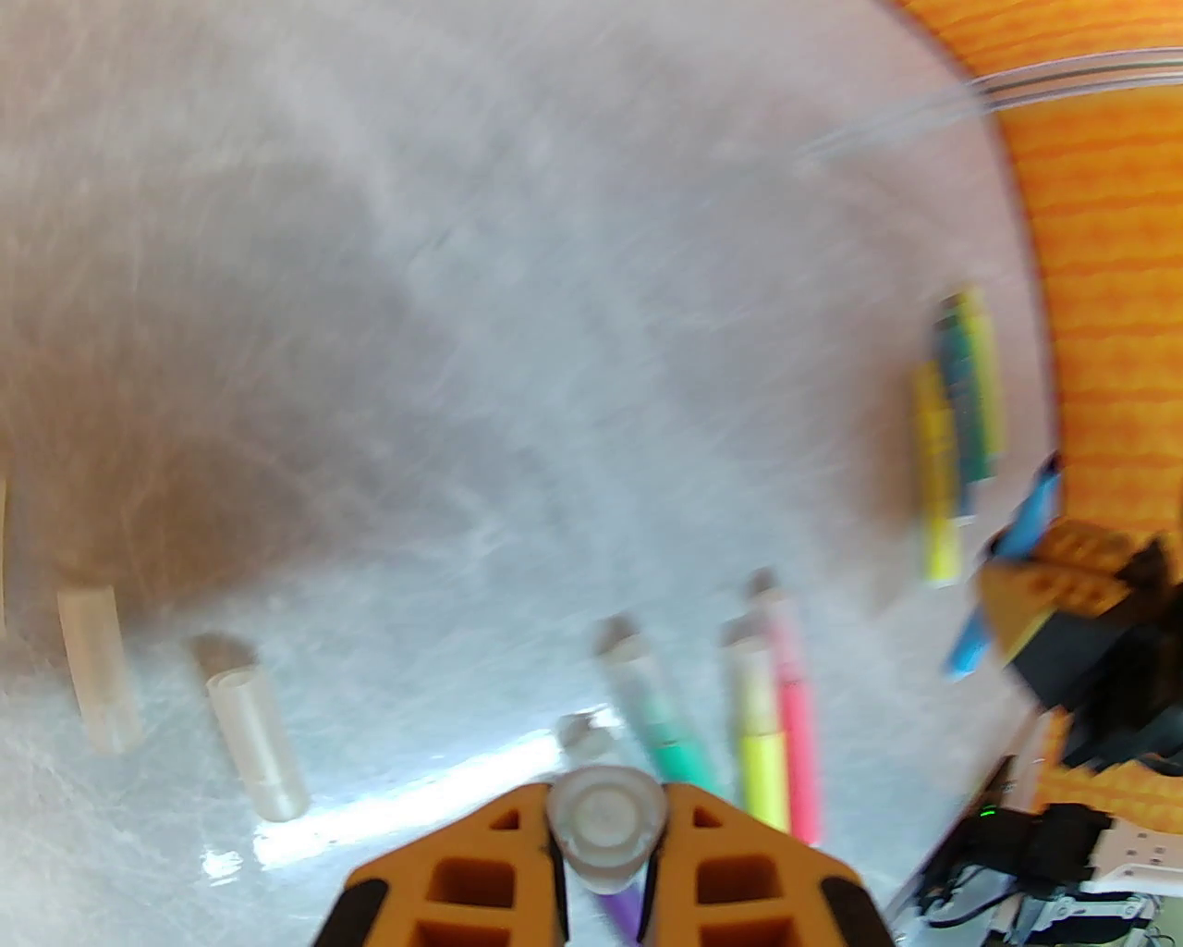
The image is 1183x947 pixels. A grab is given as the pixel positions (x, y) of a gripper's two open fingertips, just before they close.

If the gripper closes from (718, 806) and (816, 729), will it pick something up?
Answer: Yes

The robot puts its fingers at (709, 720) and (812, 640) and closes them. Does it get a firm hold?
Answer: No

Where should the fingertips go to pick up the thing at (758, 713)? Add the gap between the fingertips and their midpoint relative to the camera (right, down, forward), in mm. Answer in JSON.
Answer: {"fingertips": [[723, 806], [814, 744]], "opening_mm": 59, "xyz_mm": [75, 113, 229]}

